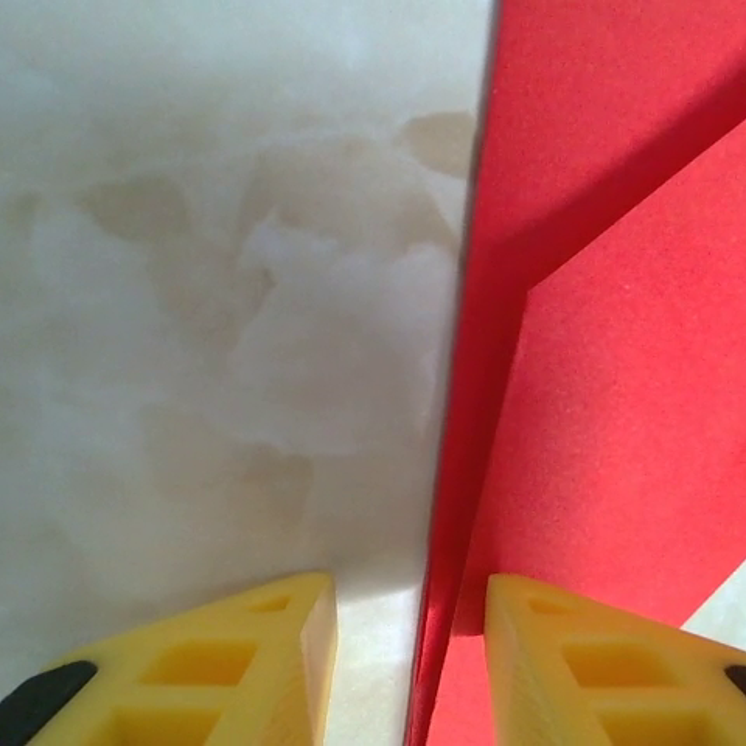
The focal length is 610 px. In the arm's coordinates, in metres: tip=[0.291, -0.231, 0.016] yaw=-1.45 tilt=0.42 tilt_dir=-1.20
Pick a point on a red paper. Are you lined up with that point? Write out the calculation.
Red paper: pixel (676, 404)
Where the gripper would land: (401, 585)
Gap right in the image ≈ 0.050 m
Gap up in the image ≈ 0.024 m
Image right, in the arm's axes = (cos(yaw), sin(yaw)) = (cos(-1.45), sin(-1.45)) = (0.121, -0.993)
Image up, in the arm's axes = (-sin(yaw), cos(yaw)) = (0.993, 0.121)
Move = gap right × image right + gap up × image up = 0.050 × (0.121, -0.993) + 0.024 × (0.993, 0.121) = (0.030, -0.047) m
Target = tip + move = (0.291, -0.231) + (0.030, -0.047) = (0.321, -0.278) m
Length of the move = √(0.030² + (-0.047)²) = 0.056 m
Lined up (within 0.02 m)? 0.056 ≥ 0.02, so no
